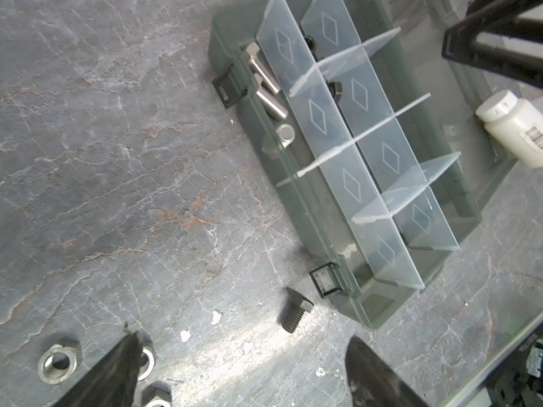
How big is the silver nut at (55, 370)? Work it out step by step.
True size ≈ 2.9 cm
Edge pixels: (52, 384), (62, 345)
Size in the image = √((62 - 52)² + (384 - 345)²) = 40 px
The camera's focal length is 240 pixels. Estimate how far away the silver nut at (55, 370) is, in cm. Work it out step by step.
Depth = focal length · true size / size in the image = 240 · 2.9 / 40 = 17.4 cm
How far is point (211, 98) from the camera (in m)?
0.240
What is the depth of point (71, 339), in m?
0.185
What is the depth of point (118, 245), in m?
0.201
